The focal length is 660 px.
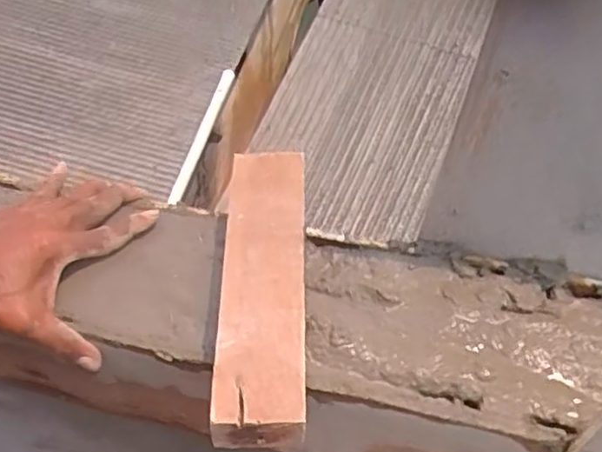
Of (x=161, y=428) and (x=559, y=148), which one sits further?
(x=161, y=428)

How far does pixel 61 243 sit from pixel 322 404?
218mm

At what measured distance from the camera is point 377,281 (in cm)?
50.4

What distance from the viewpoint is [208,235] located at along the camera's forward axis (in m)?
0.520

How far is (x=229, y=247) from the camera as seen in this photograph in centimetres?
47.1

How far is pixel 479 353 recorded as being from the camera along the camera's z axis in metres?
0.466

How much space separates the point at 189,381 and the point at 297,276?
0.113m

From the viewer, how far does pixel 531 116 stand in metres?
0.429

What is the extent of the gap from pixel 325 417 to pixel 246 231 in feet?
0.470

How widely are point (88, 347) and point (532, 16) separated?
1.136ft

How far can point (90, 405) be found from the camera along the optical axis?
535mm

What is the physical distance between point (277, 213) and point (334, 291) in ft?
0.238

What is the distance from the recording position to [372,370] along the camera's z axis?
18.02 inches

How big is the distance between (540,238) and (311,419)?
21.2 cm

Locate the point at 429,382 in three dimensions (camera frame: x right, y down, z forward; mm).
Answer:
(86, 107, 454)

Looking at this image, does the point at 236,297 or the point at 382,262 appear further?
the point at 382,262

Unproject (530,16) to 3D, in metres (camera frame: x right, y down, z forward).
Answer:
(0.123, -0.112, 0.382)

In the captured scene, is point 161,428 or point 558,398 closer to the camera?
point 558,398

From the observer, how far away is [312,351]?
0.463 metres

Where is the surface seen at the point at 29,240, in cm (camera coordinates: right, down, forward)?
(-19.4, 1.0, 46.0)

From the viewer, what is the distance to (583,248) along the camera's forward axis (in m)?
0.498
